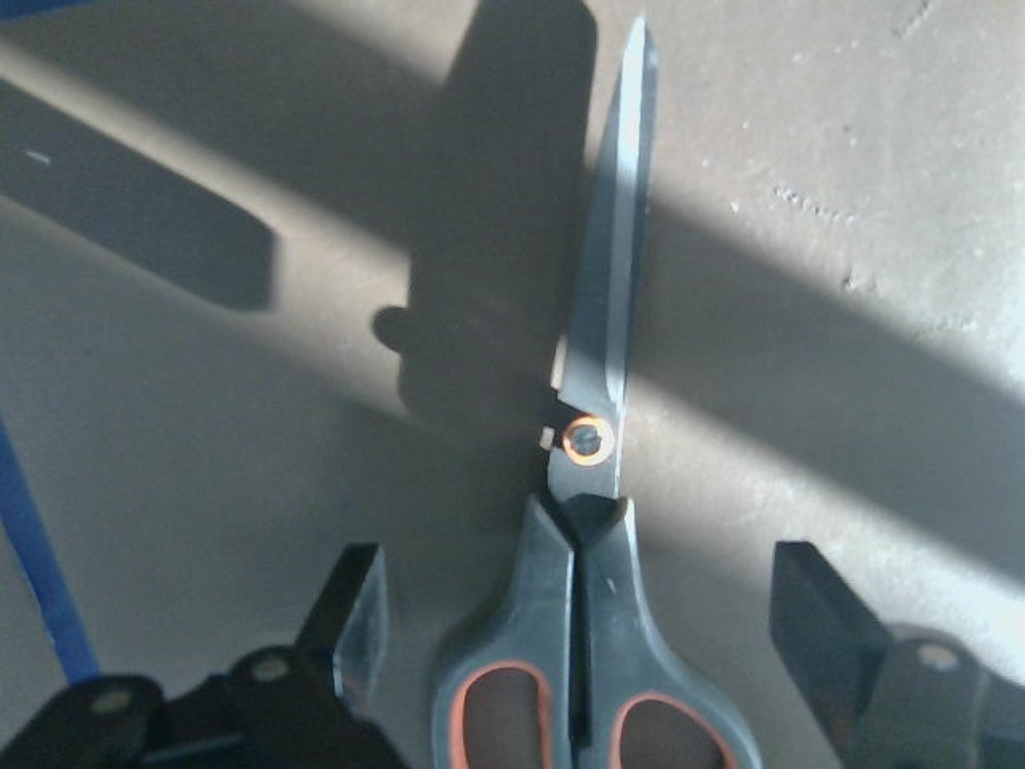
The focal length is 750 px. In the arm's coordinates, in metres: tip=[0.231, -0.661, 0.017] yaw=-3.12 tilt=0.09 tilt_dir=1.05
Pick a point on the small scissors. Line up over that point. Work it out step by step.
Small scissors: pixel (593, 529)
Going straight down, the gripper lands at: (579, 562)
Offset right in the picture: about 0.003 m
Offset up in the picture: about 0.006 m
Picture right, in the arm's axes = (cos(yaw), sin(yaw)) = (cos(-3.12), sin(-3.12)) = (-1.000, -0.022)
Picture up, in the arm's axes = (-sin(yaw), cos(yaw)) = (0.022, -1.000)
Move = offset right * picture right + offset up * picture up = 0.003 * (-1.000, -0.022) + 0.006 * (0.022, -1.000) = (-0.003, -0.006) m
Goal = tip + move = (0.231, -0.661) + (-0.003, -0.006) = (0.228, -0.667) m
Distance to move = sqrt((-0.003)^2 + (-0.006)^2) = 0.007 m
Lined up already (within 0.02 m)? 0.007 < 0.02, so yes
